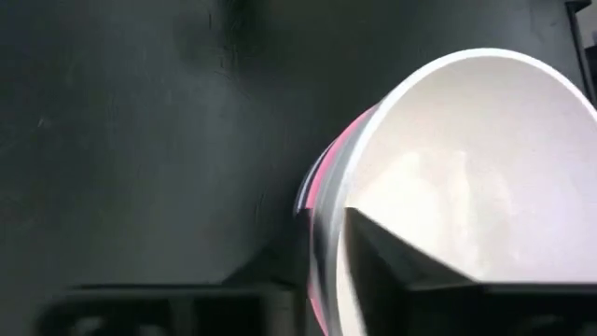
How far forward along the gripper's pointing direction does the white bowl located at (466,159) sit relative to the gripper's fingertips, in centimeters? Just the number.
6.3

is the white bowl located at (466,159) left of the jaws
Nope.

